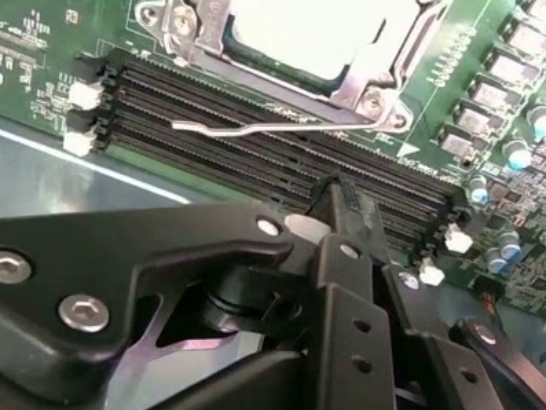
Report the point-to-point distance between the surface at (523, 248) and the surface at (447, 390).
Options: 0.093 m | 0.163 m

0.163 m

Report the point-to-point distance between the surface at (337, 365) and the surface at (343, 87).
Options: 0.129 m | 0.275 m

0.129 m

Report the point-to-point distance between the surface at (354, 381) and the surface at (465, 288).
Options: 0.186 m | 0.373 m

0.186 m

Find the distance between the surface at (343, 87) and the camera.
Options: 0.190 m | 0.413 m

0.190 m

